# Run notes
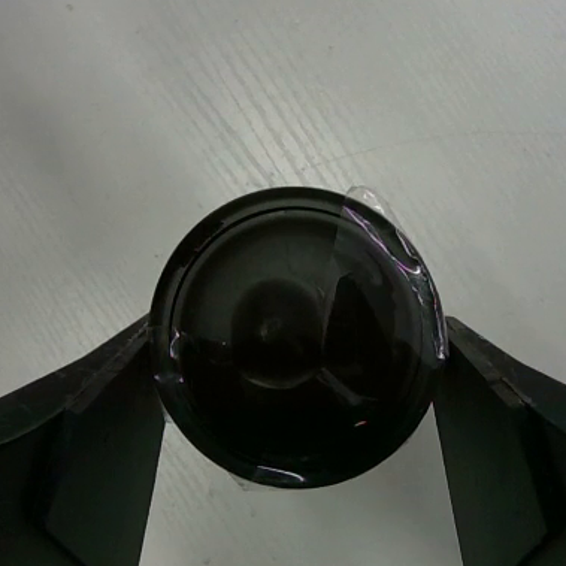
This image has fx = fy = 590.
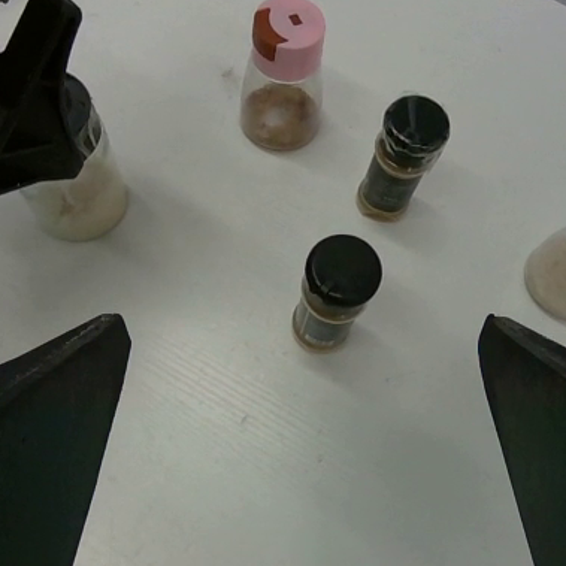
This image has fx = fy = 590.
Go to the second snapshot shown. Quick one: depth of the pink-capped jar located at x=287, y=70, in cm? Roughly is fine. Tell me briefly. Maybe 38 centimetres.
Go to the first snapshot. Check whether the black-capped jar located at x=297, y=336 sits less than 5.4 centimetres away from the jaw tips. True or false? true
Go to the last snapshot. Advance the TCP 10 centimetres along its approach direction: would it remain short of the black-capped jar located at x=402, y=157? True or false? true
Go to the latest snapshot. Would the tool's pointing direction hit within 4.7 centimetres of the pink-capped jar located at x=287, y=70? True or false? false
